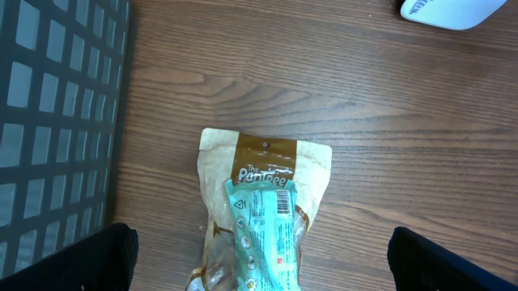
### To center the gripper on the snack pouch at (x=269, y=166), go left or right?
Looks like right.

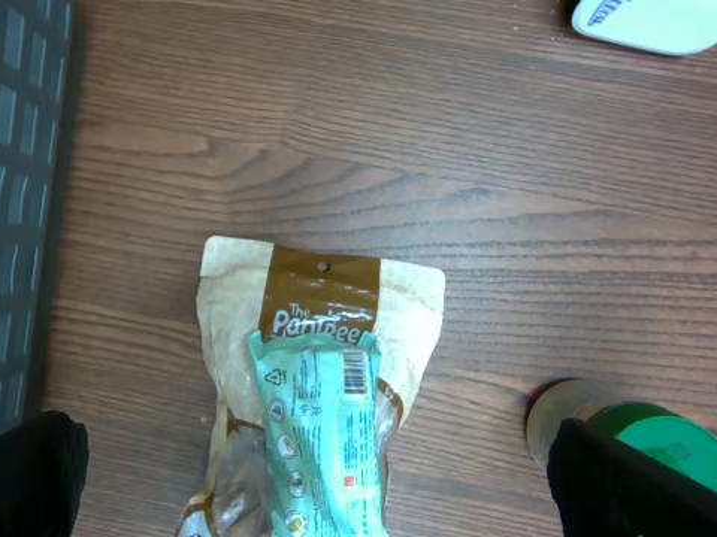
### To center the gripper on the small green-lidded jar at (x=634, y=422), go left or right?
Looks like right.

